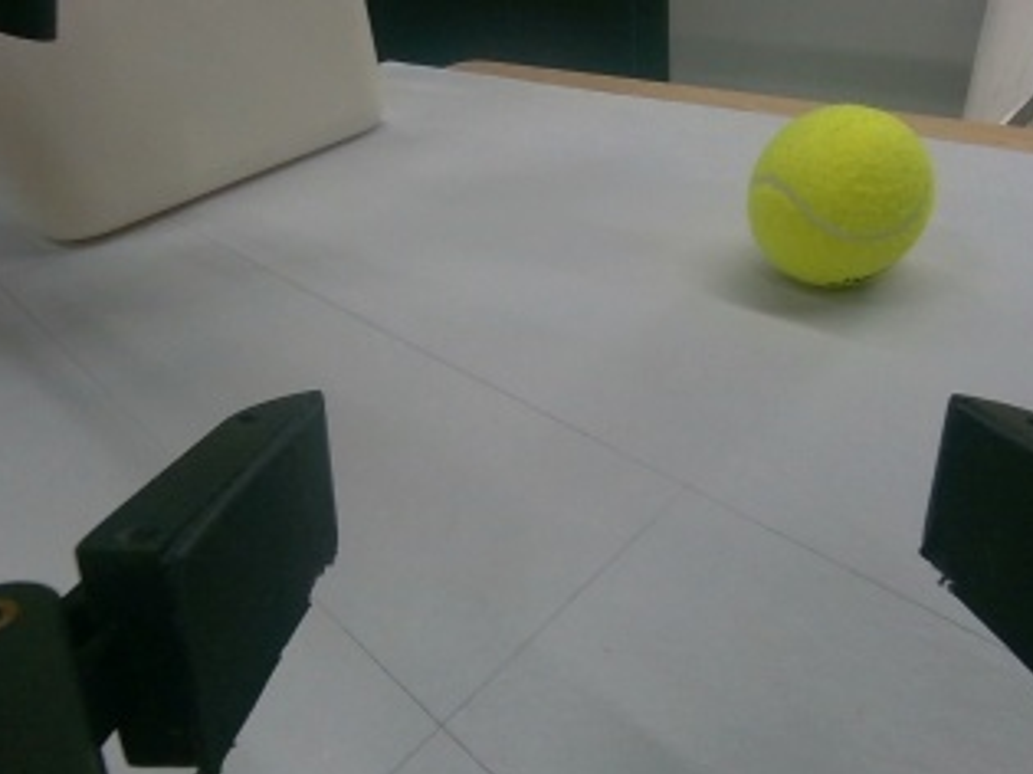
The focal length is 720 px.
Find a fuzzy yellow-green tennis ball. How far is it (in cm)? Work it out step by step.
Position in the image: (841, 188)
Edges: (803, 120), (878, 270)
Size in pixels = sqrt((878 - 803)^2 + (270 - 120)^2) = 168 px
Real size: about 6.0 cm
Depth = focal length * real size / size in pixels = 720 * 6.0 / 168 = 25.7 cm
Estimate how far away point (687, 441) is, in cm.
22.2
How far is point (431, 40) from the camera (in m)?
1.333
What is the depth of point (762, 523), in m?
0.193
